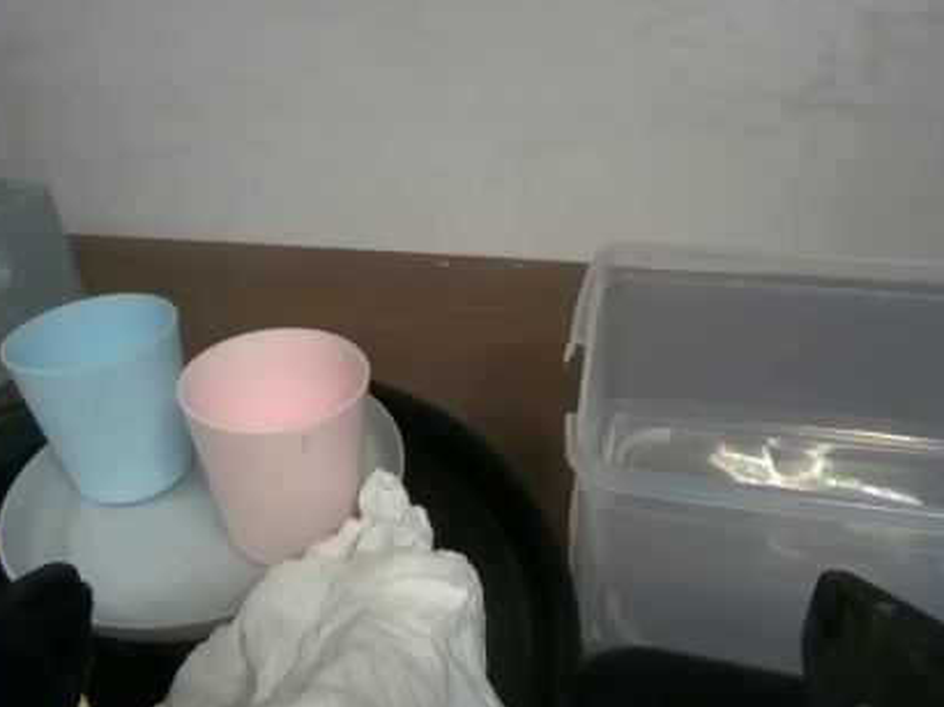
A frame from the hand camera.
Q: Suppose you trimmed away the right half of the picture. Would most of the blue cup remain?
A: Yes
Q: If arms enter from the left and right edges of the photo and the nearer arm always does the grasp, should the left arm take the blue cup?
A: Yes
